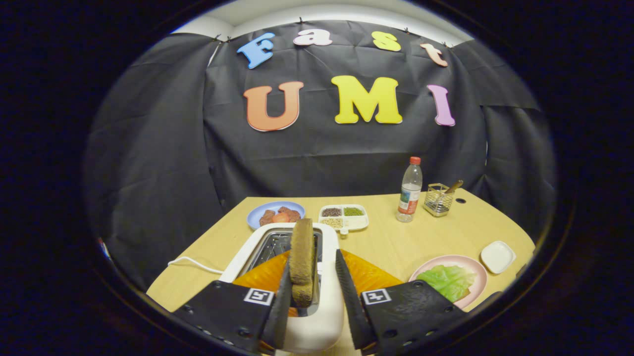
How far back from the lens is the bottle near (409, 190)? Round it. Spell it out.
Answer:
Forty-three centimetres.
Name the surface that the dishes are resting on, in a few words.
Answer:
A light wooden table
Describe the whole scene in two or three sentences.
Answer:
A gripper with orange and black fingers holds a slice of bread over a white toaster on a light wooden table. Around it are a plate of reddish food, a divided white dish, a plastic bottle, a clear container and a pink plate of lettuce. Colorful letters spelling "Fast UMI" hang on a black cloth backdrop behind the table.
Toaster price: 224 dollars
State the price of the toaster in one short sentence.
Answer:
The toaster costs 224 dollars.
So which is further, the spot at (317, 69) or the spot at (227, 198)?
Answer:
The spot at (227, 198).
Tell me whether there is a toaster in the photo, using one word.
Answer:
Yes
